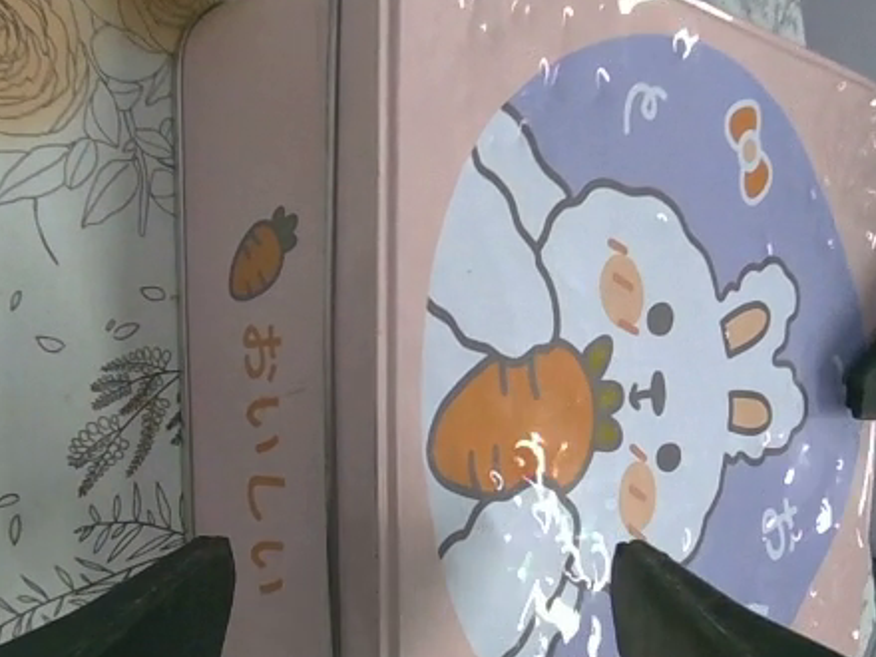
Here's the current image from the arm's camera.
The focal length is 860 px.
Should the TCP slide left or right to align with the pink box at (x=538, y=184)? -> Right
What's the remaining forward stroke to the pink box? -> About 0.050 m
